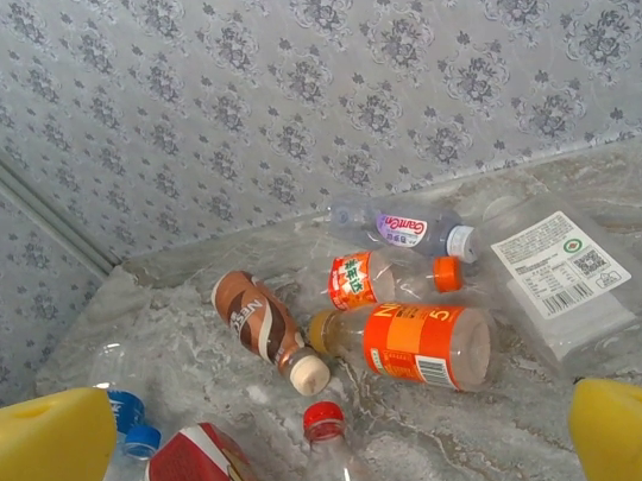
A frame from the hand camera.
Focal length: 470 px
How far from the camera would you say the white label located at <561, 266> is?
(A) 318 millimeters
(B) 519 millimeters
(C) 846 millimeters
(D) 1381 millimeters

A

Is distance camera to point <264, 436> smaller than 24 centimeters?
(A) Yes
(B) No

B

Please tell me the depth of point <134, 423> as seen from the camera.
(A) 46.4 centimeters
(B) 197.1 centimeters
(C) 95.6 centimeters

A

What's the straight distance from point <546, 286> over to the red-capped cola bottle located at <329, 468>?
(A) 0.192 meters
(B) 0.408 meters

A

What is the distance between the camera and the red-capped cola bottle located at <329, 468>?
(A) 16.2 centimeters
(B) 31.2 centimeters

B

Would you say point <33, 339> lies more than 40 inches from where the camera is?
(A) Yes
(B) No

B

